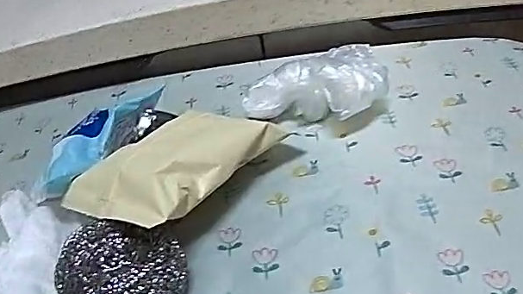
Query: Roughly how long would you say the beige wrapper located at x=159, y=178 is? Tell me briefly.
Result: Lengthwise, the beige wrapper located at x=159, y=178 comes in at around 12.4 cm.
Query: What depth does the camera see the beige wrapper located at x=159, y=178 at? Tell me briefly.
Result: The beige wrapper located at x=159, y=178 lies at roughly 30.7 cm from the camera.
